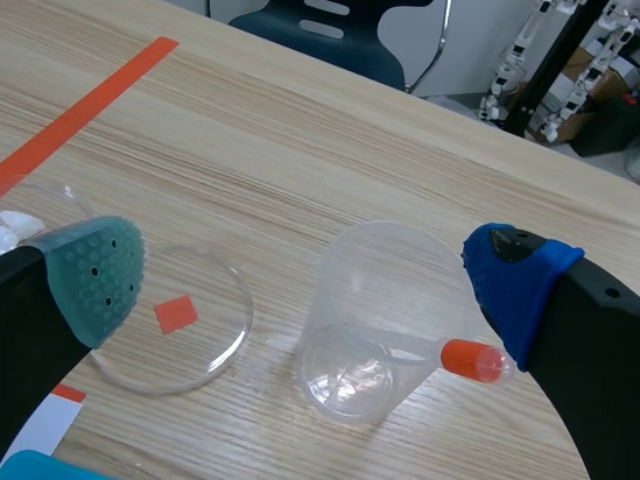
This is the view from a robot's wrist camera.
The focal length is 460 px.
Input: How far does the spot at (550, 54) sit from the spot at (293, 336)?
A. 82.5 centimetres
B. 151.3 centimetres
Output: B. 151.3 centimetres
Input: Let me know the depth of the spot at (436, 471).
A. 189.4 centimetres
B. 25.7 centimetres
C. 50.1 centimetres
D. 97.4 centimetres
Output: B. 25.7 centimetres
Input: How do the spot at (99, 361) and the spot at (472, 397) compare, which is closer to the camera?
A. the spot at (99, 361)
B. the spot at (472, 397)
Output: A. the spot at (99, 361)
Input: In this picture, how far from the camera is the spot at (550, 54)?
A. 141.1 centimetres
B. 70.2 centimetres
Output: A. 141.1 centimetres
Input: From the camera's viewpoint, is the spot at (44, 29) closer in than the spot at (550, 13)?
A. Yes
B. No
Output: A. Yes
